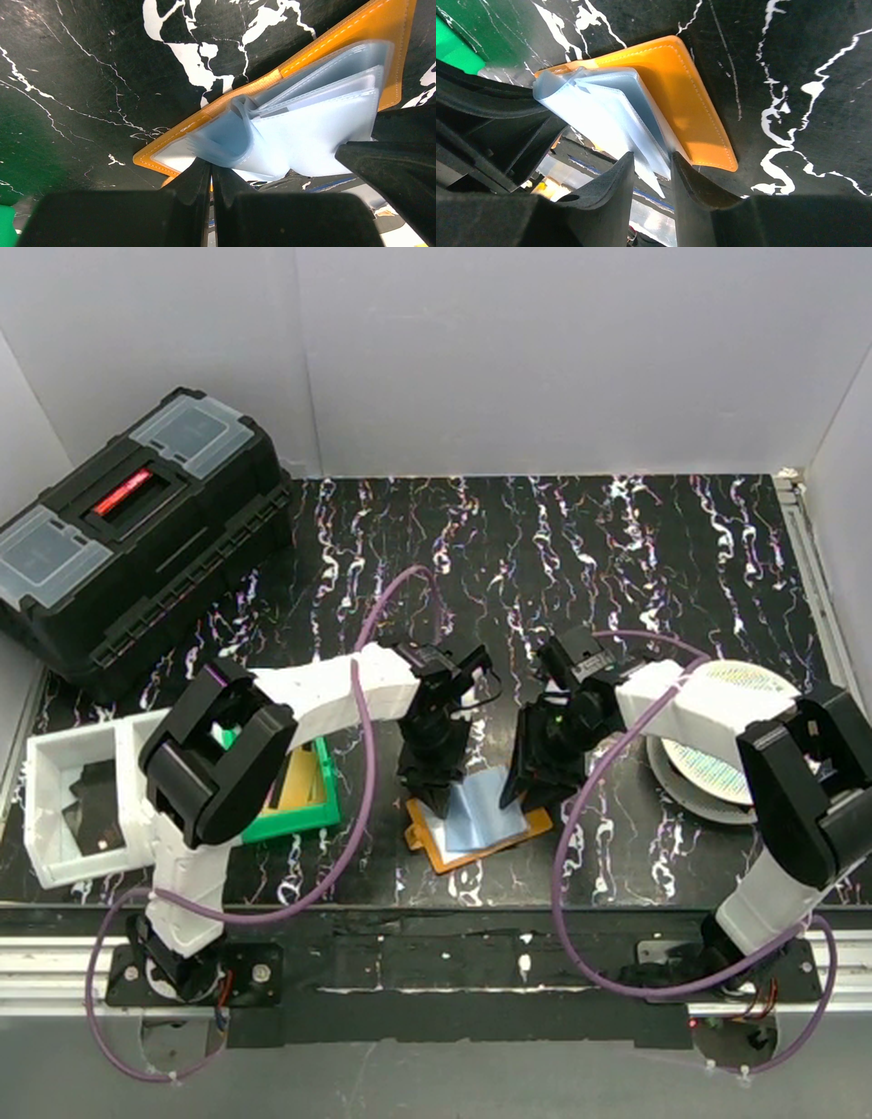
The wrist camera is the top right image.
Roughly how much farther back than the orange cover at (694, 103) is the spot at pixel (566, 122)? In centimeters, please. Use a full sentence. The difference in camera distance, the spot at pixel (566, 122) minus the orange cover at (694, 103), is 6.1 centimetres.
Can you see whether the spot at pixel (635, 232) or the spot at pixel (814, 60) is farther from the camera? Use a full sentence. Of the spot at pixel (635, 232) and the spot at pixel (814, 60), the camera is farther from the spot at pixel (635, 232).
I want to know how far the spot at pixel (761, 119) is from the orange cover at (694, 103). In centimeters, please. Use a full sentence. The orange cover at (694, 103) lies at a distance from the spot at pixel (761, 119) of about 3.5 centimetres.
For this image, determine the depth of the spot at pixel (579, 15). In centimeters, please. Use a full sentence. The spot at pixel (579, 15) is at a depth of 11.8 centimetres.
